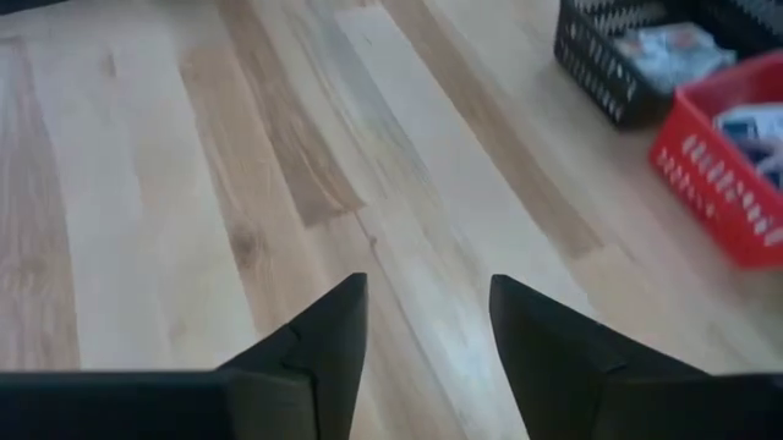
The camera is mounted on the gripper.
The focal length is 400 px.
Measured along the approach axis, the fingertips are short of the red bin at (x=732, y=197) by 11.3 centimeters.
